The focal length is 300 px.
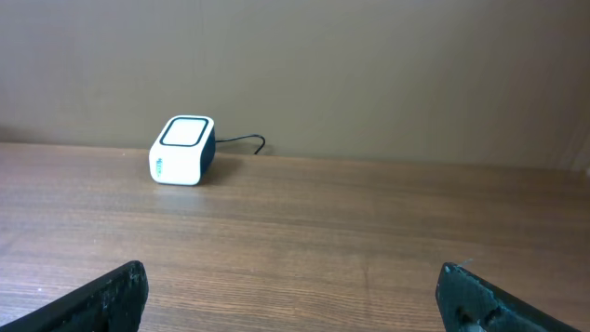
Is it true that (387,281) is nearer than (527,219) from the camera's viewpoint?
Yes

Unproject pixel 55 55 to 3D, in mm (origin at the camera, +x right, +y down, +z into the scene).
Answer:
(-475, -220, 588)

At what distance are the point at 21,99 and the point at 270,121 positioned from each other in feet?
1.765

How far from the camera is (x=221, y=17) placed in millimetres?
534

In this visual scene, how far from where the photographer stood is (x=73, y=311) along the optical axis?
64 mm

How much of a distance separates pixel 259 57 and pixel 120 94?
0.302 meters

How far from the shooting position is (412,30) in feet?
1.703

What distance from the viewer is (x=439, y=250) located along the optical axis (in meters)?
0.385

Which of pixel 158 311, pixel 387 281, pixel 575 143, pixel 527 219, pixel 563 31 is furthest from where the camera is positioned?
pixel 575 143

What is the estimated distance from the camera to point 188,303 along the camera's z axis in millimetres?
303

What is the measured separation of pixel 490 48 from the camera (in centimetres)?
52.2

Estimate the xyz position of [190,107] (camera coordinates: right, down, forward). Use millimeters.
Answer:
(-214, -120, 615)

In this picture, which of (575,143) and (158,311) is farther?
(575,143)

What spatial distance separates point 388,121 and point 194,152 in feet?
1.207

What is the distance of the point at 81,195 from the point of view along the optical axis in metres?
0.477

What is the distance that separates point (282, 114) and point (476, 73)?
0.363 meters

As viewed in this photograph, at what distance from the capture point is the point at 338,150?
629 millimetres

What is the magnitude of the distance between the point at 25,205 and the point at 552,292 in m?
0.705

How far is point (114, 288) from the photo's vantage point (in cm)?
7.8

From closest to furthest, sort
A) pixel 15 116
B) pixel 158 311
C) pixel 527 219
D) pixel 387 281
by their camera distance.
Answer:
pixel 158 311
pixel 387 281
pixel 527 219
pixel 15 116

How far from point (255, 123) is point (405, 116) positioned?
0.297 metres

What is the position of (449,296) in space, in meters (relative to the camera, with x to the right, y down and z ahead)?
(0.045, 0.038, 0.087)
